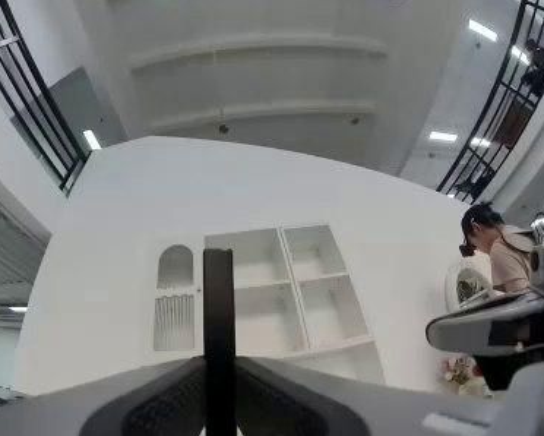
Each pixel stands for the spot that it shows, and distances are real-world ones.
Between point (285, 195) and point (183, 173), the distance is 0.95 m.
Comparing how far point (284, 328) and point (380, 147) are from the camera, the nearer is point (284, 328).
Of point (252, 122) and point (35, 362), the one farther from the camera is point (252, 122).
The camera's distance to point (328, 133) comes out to 5.19 m.
